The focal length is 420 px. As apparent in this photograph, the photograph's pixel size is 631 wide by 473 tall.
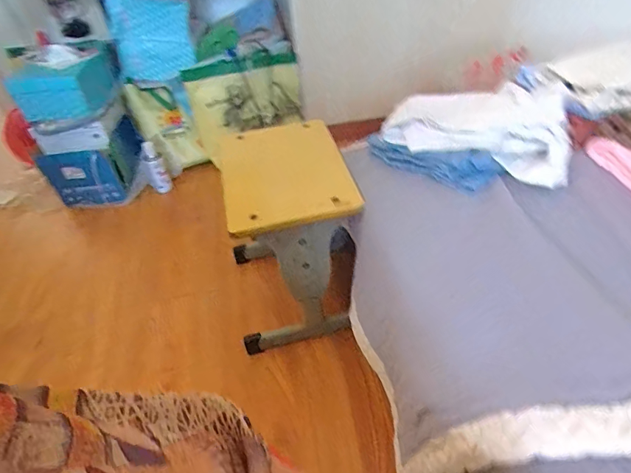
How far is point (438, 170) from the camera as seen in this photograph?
27.98 inches

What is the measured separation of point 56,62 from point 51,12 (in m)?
0.342

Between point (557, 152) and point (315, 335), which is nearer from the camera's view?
point (557, 152)

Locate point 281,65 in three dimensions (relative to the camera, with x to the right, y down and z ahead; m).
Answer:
(-0.110, -0.559, 1.387)

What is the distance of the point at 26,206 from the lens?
4.865ft

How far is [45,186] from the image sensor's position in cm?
148.2

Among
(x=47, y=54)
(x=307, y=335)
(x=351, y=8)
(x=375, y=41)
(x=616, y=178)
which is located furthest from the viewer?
(x=375, y=41)

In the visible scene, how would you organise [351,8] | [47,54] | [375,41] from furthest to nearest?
[375,41], [351,8], [47,54]

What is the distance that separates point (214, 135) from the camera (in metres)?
1.470

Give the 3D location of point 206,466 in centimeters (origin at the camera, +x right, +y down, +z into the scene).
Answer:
(-6.0, 12.7, 23.4)

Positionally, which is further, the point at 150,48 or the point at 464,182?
the point at 150,48

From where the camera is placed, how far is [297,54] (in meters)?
1.355

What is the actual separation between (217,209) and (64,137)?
1.692 feet

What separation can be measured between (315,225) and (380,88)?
110.8 centimetres

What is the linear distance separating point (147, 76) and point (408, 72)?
3.289ft

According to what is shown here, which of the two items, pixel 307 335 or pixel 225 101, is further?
pixel 225 101

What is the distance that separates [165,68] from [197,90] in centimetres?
31.4

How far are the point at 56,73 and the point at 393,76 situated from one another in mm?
1172

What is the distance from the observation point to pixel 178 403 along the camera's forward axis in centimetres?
29.4

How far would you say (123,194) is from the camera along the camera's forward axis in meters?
1.473

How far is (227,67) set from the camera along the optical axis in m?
1.340

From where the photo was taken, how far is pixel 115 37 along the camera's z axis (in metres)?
1.400

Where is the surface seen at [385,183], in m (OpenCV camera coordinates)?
(0.125, -0.096, 0.759)
